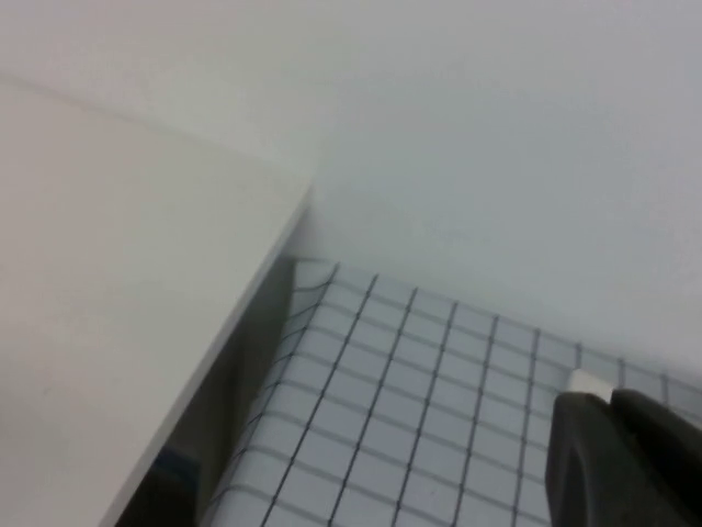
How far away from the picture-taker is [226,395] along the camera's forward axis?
0.860 meters

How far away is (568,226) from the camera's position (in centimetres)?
68.5

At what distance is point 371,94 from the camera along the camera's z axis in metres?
0.655

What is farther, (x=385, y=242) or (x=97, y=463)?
(x=385, y=242)

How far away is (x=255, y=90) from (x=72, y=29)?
0.207m

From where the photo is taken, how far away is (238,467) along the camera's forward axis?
56.2 cm

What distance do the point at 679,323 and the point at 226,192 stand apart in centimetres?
50.8

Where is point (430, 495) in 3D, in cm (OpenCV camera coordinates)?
(7.2, 19.1, 57.1)

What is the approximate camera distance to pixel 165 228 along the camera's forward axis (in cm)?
64.3

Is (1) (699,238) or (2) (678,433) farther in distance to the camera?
(1) (699,238)

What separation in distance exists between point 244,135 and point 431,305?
286mm

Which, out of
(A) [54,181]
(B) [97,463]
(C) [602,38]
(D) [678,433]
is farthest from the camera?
(A) [54,181]

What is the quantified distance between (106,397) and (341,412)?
221 mm

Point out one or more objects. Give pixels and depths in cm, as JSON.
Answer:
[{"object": "pale panel", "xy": [111, 331], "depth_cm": 53.2}]

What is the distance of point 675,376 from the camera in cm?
75.6

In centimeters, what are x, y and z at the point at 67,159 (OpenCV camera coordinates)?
(-29.1, -11.8, 69.6)

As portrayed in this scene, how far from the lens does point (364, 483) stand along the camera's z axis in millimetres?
567

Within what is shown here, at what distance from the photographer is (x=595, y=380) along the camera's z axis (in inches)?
27.06
